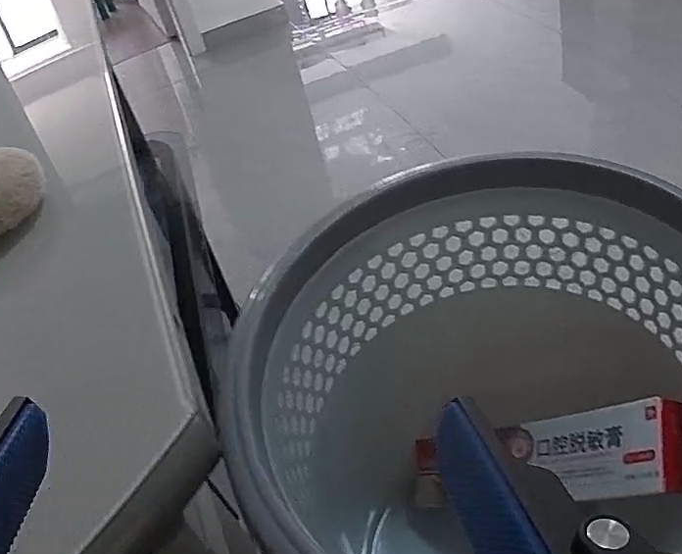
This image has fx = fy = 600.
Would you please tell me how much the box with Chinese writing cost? I can't tell from the photo.
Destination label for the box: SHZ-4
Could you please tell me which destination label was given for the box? SHZ-4
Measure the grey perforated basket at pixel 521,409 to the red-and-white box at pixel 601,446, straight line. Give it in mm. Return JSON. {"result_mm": 84}
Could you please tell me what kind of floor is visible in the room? A shiny, pale tiled floor.
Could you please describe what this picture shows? A gripper with blue fingers is over a round grey basket with a perforated side and a red-and-white box inside, next to a pale tabletop with a beige fuzzy object at its edge.
